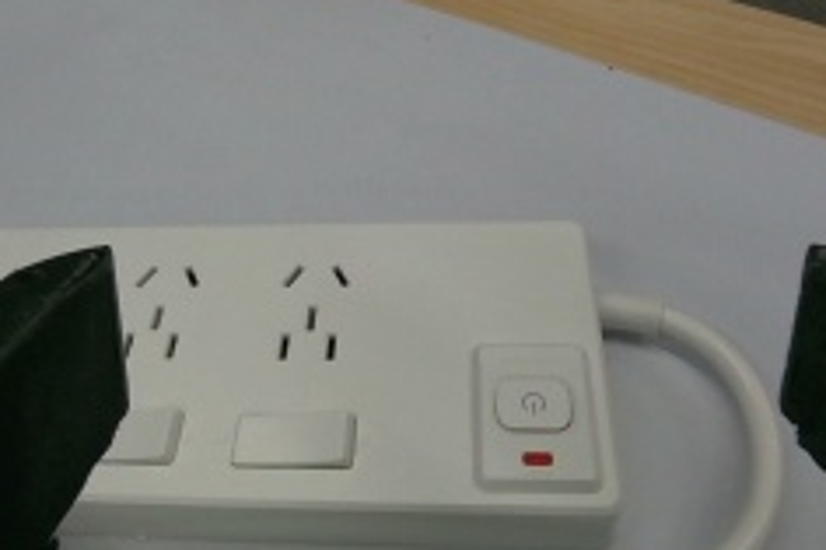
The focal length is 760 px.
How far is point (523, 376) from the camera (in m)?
0.188
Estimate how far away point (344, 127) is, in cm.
29.3
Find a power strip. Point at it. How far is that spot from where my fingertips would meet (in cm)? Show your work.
Where the fingertips would meet: pixel (447, 271), depth ≈ 11.2 cm
Power strip: pixel (365, 362), depth ≈ 19.7 cm
Ahead = object depth - fingertip depth = 19.7 - 11.2 = 8.5 cm
Right of the fingertips ≈ -1.4 cm
Down from the fingertips ≈ 2.9 cm
Straight-line distance = sqrt(ahead^2 + right^2 + down^2) = sqrt(8.5^2 + (-1.4)^2 + 2.9^2) = 9.1 cm
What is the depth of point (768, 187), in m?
0.254
